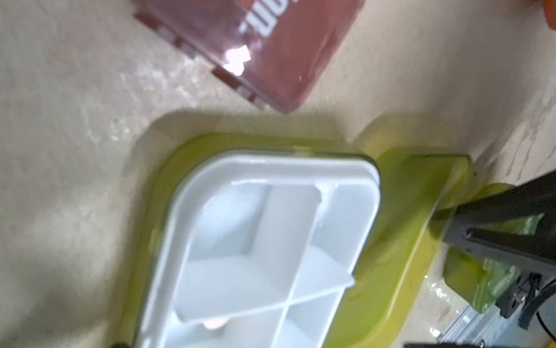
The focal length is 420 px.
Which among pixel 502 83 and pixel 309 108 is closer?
pixel 309 108

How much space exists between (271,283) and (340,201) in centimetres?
2.8

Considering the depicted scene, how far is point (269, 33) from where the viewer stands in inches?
2.67

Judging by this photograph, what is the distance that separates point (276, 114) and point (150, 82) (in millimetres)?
36

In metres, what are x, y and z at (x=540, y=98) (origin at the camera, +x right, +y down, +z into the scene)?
(0.136, -0.037, 0.217)

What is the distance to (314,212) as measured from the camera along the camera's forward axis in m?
0.102

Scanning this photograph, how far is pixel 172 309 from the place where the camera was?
0.308 ft

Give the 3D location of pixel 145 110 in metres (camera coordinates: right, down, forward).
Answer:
(-0.026, -0.012, 0.080)

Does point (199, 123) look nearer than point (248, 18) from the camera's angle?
No

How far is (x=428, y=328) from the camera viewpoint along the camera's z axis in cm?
26.7

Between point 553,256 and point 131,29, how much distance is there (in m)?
0.195

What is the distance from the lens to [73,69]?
2.69 inches

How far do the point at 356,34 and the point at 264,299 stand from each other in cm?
6.7

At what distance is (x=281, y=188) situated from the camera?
106 millimetres

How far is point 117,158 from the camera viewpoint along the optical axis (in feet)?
0.266

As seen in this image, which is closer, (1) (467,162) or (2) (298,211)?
(2) (298,211)

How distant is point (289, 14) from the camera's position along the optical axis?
2.69 inches

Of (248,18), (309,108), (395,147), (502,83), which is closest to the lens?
(248,18)

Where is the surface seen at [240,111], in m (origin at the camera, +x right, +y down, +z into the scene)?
(-0.009, -0.014, 0.096)

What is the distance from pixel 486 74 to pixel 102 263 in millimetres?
152

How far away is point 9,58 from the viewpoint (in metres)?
0.062

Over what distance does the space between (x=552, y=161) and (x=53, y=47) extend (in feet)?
0.995

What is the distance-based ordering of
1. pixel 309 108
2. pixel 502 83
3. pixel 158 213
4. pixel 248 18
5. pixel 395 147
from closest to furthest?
pixel 248 18 → pixel 158 213 → pixel 309 108 → pixel 395 147 → pixel 502 83
